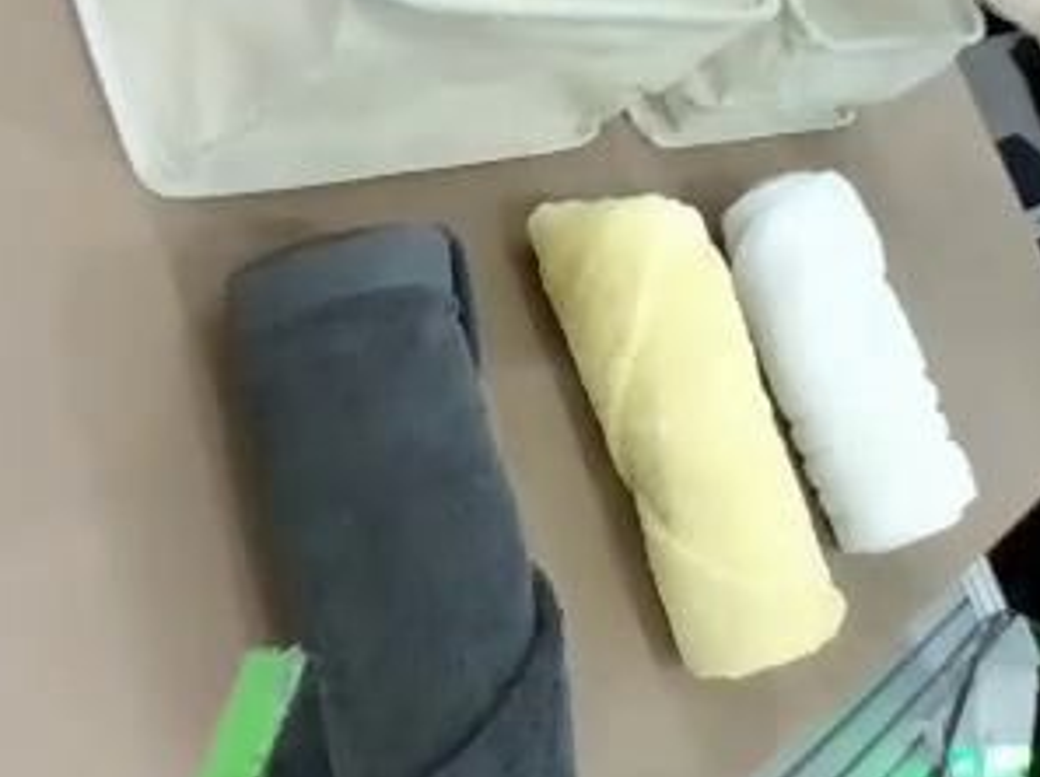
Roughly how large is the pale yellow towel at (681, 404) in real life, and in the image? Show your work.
Actual span ≈ 21.3 cm
Edge pixels: (607, 201), (778, 664)
Span in the image = √((778 - 607)² + (664 - 201)²) = 494 px
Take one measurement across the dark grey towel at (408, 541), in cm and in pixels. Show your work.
Actual span ≈ 8.4 cm
Edge pixels: (272, 579), (515, 513)
Span in the image = √((515 - 272)² + (579 - 513)²) = 252 px
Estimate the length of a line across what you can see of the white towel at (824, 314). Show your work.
Actual span ≈ 20.6 cm
Edge pixels: (773, 184), (915, 541)
Span in the image = √((915 - 773)² + (541 - 184)²) = 384 px
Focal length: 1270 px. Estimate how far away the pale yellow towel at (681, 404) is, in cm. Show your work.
Depth = focal length · actual span / span in the image = 1270 · 21.3 / 494 = 54.8 cm
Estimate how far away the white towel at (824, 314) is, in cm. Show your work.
Depth = focal length · actual span / span in the image = 1270 · 20.6 / 384 = 68.1 cm
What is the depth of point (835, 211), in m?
0.681
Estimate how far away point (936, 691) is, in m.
1.012
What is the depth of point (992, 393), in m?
0.945
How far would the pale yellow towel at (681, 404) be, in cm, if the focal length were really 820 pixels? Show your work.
Depth = focal length · actual span / span in the image = 820 · 21.3 / 494 = 35.4 cm
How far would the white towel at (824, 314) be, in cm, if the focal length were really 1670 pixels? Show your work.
Depth = focal length · actual span / span in the image = 1670 · 20.6 / 384 = 89.6 cm
